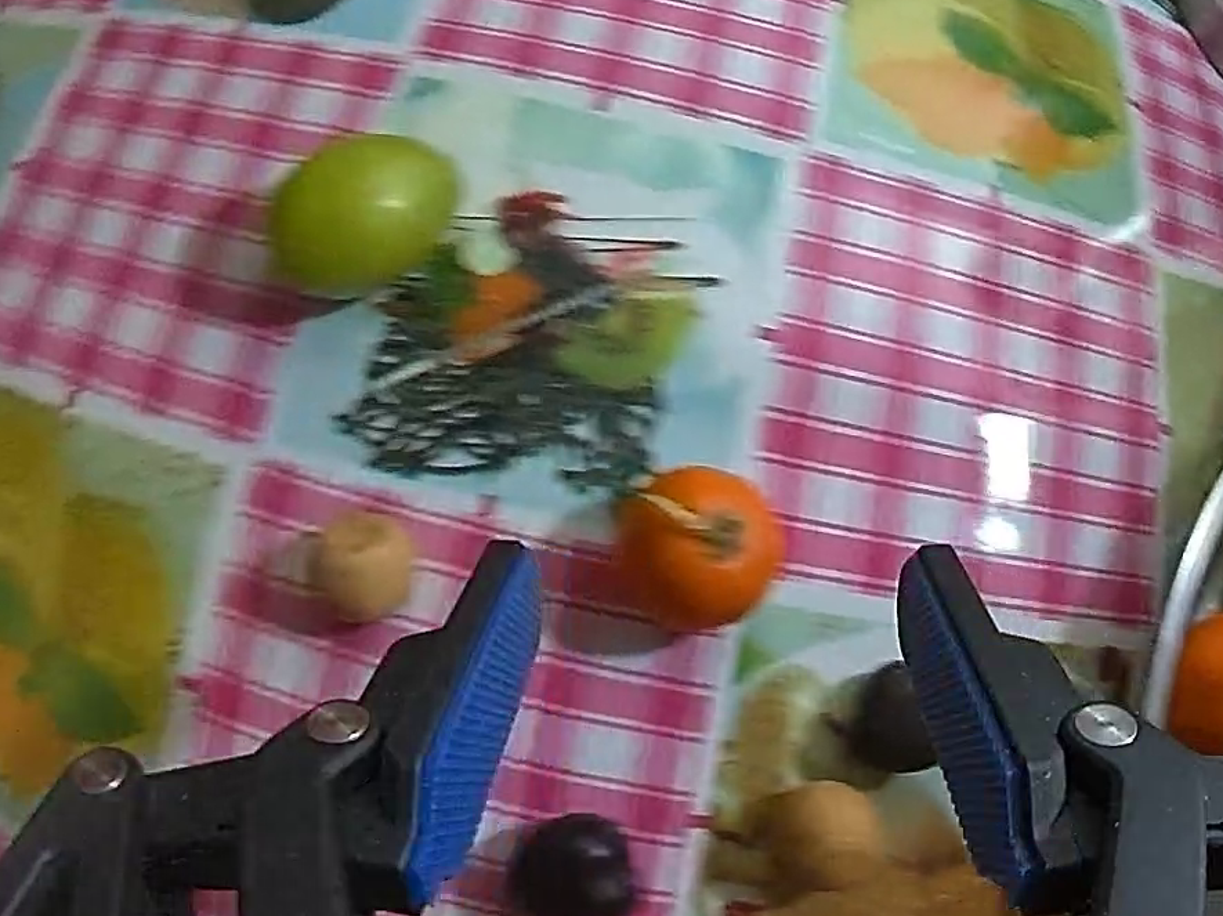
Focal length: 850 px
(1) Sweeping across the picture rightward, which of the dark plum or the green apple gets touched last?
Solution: the dark plum
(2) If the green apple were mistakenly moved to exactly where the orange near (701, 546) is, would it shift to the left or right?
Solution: right
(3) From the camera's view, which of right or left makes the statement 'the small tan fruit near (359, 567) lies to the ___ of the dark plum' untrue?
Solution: right
